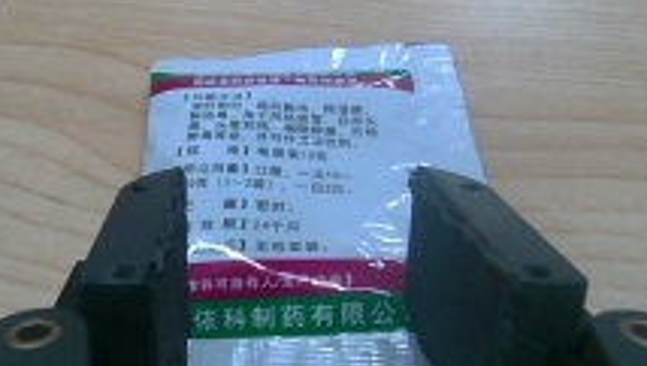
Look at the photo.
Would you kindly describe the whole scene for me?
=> A white packet with Chinese text and red and green bands lies on a light wood-grain surface. Two black gripper jaws reach in from the left and right, on either side of the packet. The image is slightly blurry, and the packet looks shiny in places.
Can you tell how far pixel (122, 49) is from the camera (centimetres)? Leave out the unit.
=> 16.6
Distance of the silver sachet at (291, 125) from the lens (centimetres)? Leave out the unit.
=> 14.0
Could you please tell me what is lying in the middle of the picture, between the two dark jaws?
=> A printed sachet
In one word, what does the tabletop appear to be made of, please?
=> Wood
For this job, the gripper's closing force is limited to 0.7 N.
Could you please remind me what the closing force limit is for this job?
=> The closing force limit is 0.7 N.
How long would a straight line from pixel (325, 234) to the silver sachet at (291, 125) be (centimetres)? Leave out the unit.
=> 2.8
